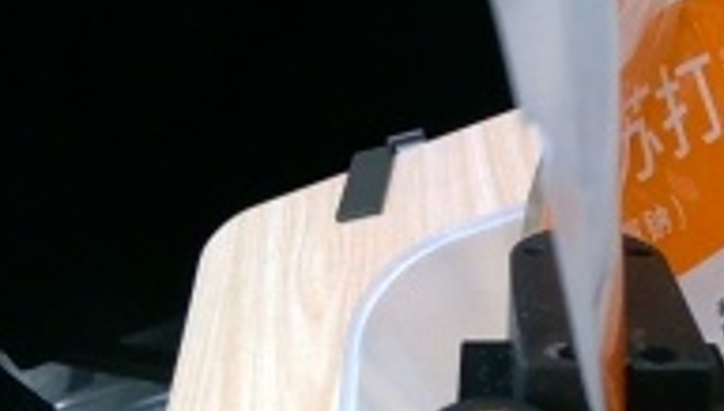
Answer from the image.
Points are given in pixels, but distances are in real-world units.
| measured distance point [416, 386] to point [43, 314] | 105.1 cm. |
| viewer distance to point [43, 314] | 114.3 cm. |
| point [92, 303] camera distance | 112.7 cm. |
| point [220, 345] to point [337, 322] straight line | 5.4 cm. |
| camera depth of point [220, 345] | 34.6 cm. |
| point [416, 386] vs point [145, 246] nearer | Point [416, 386]. |
